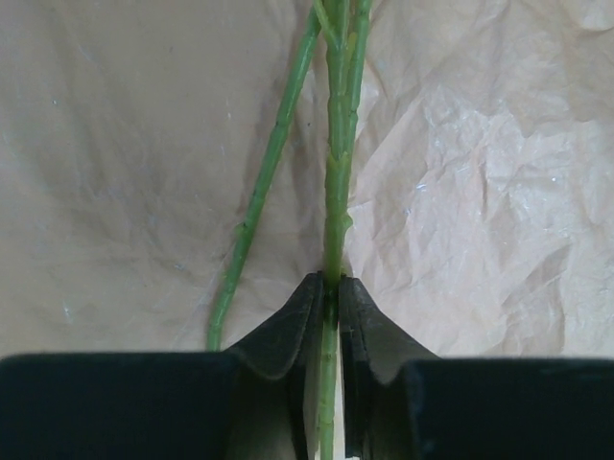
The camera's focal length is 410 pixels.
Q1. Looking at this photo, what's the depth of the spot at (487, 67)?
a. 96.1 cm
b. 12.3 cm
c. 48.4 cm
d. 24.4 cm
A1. b

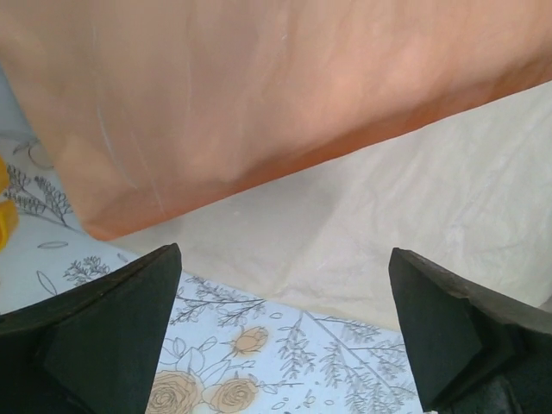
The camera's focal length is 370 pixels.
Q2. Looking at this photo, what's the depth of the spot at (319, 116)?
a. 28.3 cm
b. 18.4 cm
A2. b

